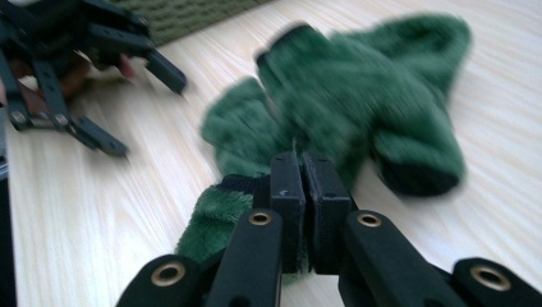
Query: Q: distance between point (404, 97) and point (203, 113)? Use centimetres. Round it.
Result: 17 centimetres
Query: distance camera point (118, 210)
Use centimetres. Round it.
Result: 20 centimetres
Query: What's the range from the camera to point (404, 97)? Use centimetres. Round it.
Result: 16 centimetres
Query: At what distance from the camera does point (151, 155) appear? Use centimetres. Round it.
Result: 23 centimetres
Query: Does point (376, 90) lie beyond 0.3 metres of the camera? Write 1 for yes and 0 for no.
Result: 0
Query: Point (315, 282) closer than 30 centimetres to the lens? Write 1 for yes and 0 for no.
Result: 1
